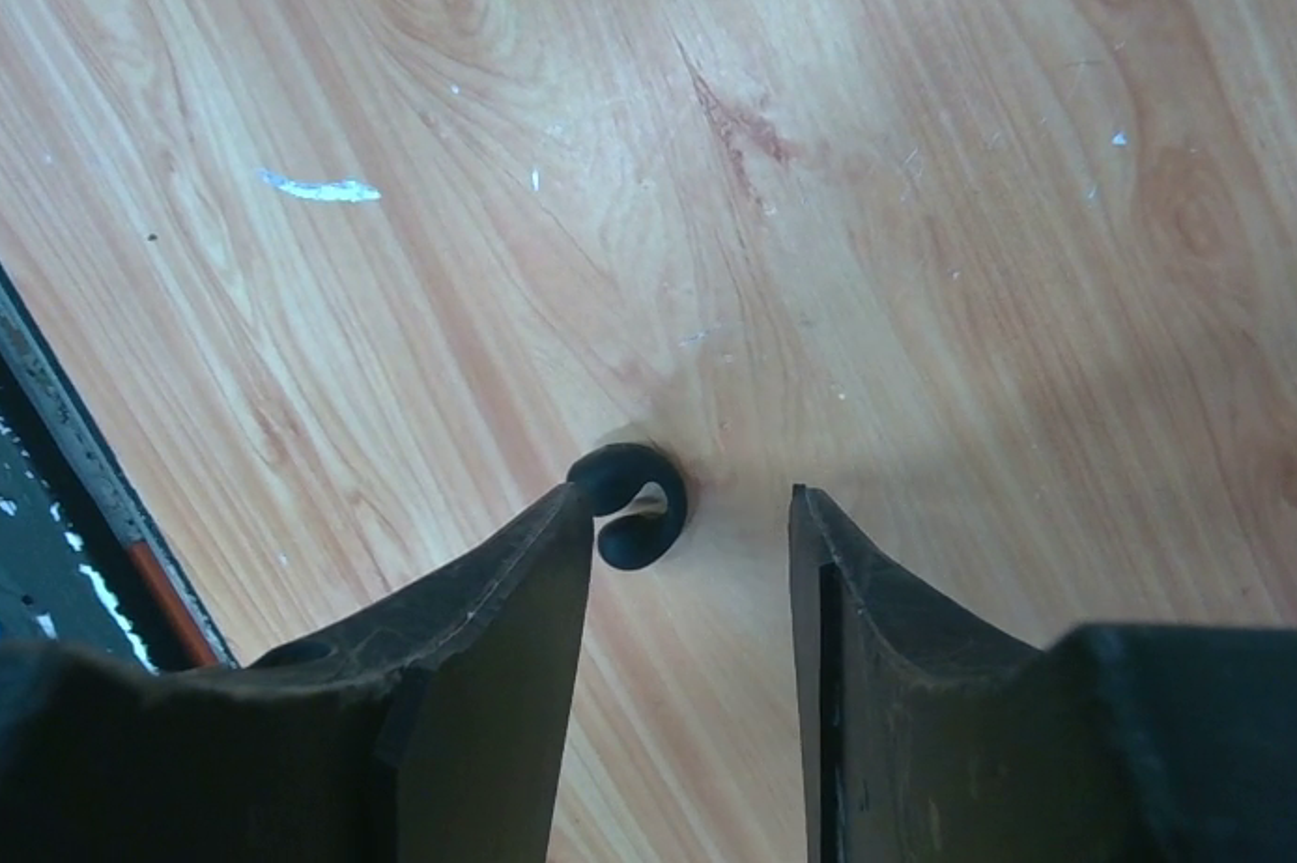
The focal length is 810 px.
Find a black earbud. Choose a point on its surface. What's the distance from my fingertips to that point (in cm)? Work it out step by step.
Where the fingertips would meet: pixel (679, 507), depth ≈ 14.9 cm
Black earbud: pixel (617, 469), depth ≈ 16.5 cm
Ahead = object depth - fingertip depth = 16.5 - 14.9 = 1.6 cm
Right of the fingertips ≈ -1.3 cm
Down from the fingertips ≈ -0.6 cm
Total distance = √(ahead² + right² + down²) = √(1.6² + (-1.3)² + (-0.6)²) = 2.1 cm
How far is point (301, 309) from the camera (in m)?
0.191
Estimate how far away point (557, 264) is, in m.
0.166
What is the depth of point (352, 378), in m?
0.191
